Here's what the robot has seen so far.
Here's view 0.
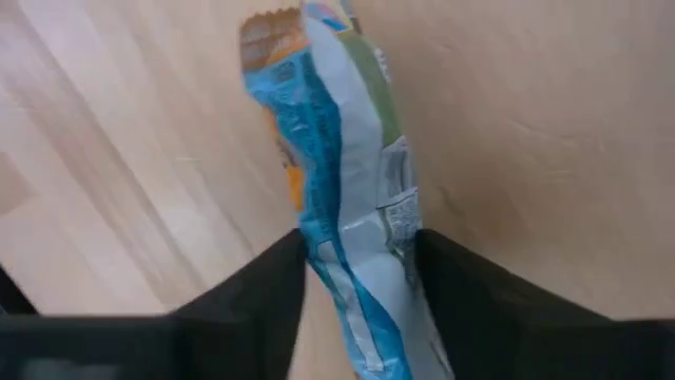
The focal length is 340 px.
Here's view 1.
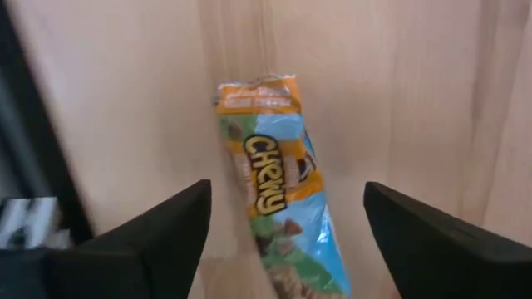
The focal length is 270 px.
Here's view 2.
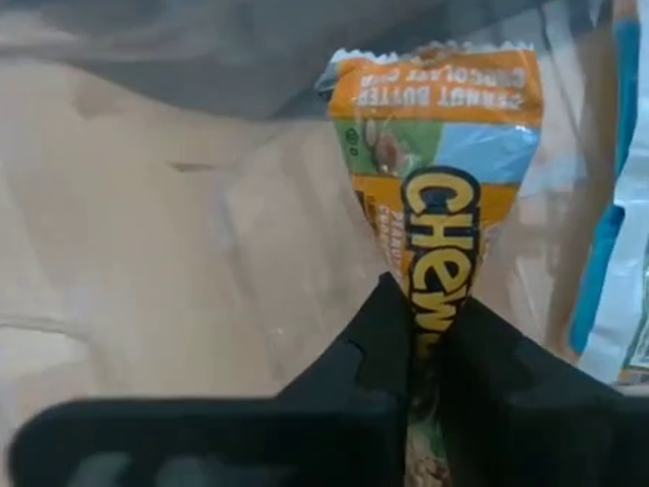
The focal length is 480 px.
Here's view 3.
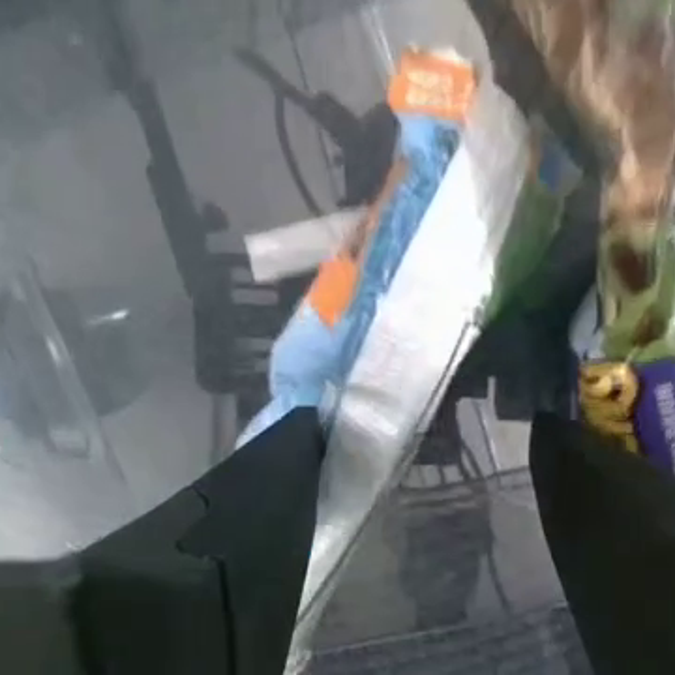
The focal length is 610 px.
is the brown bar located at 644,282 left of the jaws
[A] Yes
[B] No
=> B
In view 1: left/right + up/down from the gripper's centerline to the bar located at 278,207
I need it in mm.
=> Left by 5 mm; down by 0 mm
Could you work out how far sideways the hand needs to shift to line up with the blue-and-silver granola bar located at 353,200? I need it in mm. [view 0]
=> Left by 6 mm
